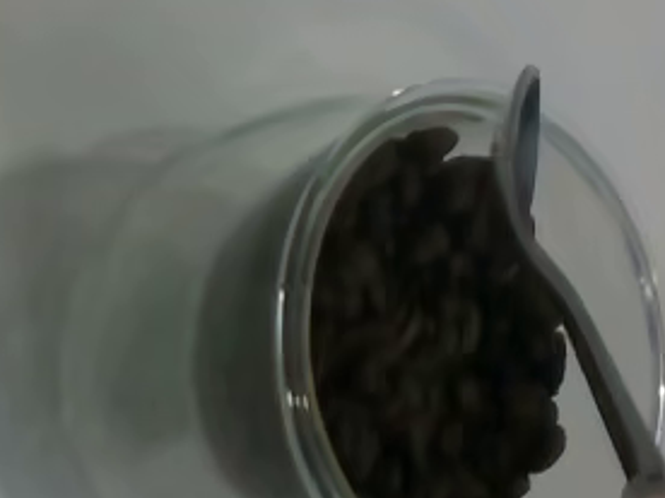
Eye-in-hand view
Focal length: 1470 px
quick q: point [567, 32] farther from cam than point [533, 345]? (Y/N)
Y
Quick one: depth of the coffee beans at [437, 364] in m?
0.252
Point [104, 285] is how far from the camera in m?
0.293
